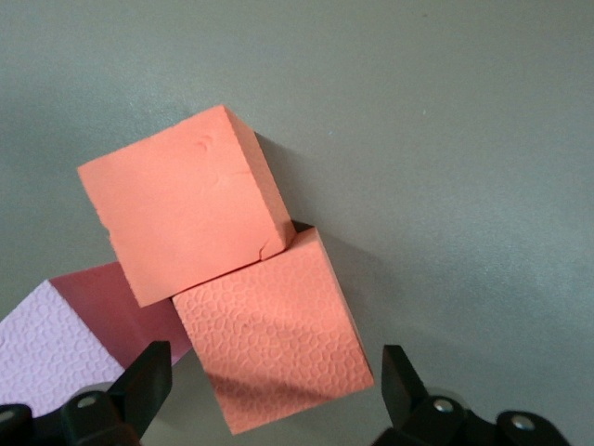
[INFO] range to the pink block at column 97, row 292 from gripper tips: 84 mm
[INFO] shift to point the gripper at the orange block at column 271, row 329: 0 mm to the left / 27 mm up
